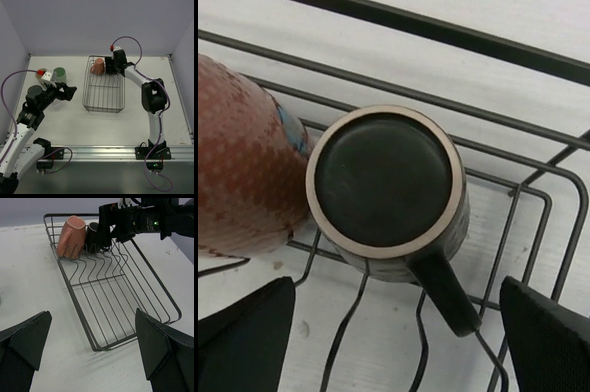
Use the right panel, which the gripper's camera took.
> Side offset from my fingertips to the small black mug at [384, 186] in mm?
Left by 3mm.
> Ignoring left-right and up-down, how far ahead of the fingers along the gripper's axis is the small black mug at [384, 186] in mm?
12mm.
